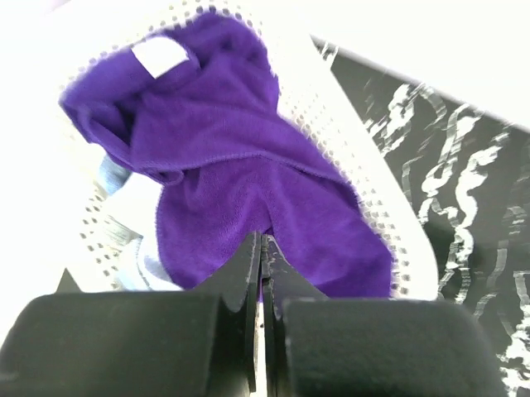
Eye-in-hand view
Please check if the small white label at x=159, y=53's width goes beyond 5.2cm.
Nope.
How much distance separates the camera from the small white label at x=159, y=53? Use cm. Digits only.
26.3
